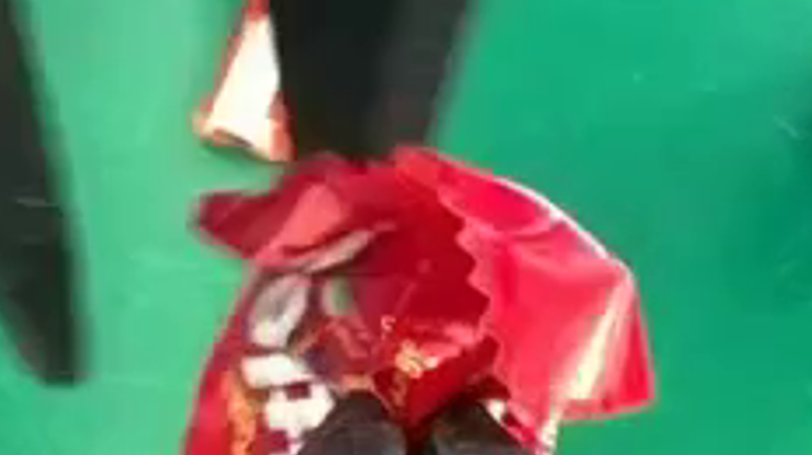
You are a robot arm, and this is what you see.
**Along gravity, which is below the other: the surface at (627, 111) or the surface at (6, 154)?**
surface at (627, 111)

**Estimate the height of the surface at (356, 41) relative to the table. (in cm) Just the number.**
30.6

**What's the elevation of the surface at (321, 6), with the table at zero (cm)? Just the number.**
30.5

